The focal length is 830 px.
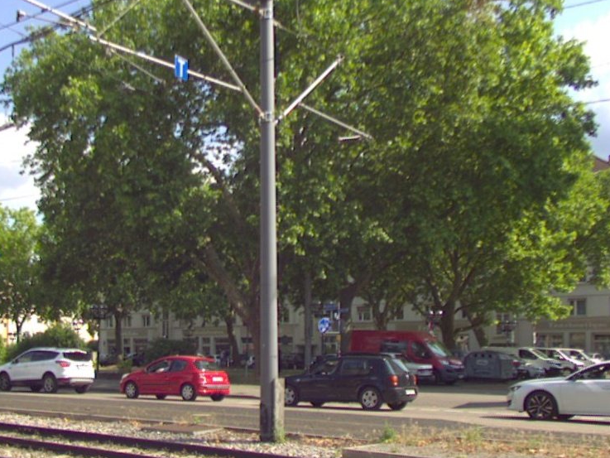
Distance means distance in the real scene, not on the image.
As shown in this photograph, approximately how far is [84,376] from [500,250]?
3062 cm

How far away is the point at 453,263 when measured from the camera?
67.1 meters

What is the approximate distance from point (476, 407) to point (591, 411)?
7.10 meters

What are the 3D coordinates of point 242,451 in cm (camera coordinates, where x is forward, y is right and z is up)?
(1322, -101, -351)

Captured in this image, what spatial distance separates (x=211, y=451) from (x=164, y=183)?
69.1 ft

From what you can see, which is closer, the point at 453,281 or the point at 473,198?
the point at 473,198

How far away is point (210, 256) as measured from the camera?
38764 mm

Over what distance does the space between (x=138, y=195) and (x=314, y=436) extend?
1899 cm

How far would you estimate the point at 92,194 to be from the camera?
112 ft

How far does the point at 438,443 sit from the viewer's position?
12.7 meters

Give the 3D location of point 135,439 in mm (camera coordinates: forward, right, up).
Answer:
(14513, -3067, -3705)

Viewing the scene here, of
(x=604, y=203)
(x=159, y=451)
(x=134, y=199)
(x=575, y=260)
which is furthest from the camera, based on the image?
(x=575, y=260)

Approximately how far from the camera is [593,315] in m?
80.7

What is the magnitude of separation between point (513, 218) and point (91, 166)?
2177 cm

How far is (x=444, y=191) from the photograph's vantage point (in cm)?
4216

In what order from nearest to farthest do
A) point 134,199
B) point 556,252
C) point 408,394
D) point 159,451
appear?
point 159,451
point 408,394
point 134,199
point 556,252

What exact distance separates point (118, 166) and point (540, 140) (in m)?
22.2

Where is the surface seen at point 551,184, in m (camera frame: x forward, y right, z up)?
(40.91, 10.93, 1.82)

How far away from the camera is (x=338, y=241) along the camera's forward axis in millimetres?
38332

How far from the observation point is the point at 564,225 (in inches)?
2225

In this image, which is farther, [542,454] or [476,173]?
[476,173]

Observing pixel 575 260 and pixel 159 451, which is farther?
pixel 575 260

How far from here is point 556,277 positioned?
55.3m
